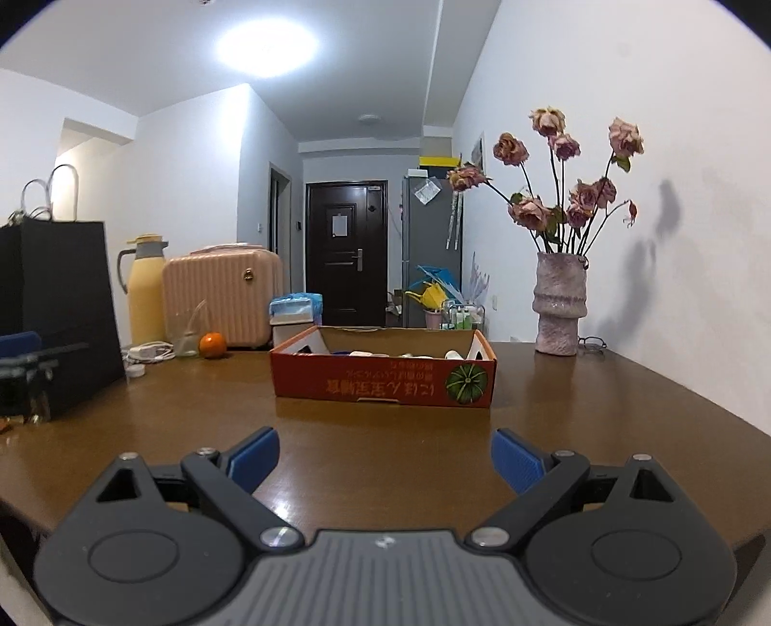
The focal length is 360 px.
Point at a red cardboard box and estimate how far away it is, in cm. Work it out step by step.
Position in the image: (306, 366)
Edge pixels: (271, 363), (495, 369)
Size in pixels = √((495 - 271)² + (369 - 363)²) = 224 px
Physical size ≈ 31.7 cm
Depth = focal length · physical size / size in pixels = 360 · 31.7 / 224 = 50.9 cm
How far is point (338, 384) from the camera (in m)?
0.501
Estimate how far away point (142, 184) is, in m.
2.609
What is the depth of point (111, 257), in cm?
274.0
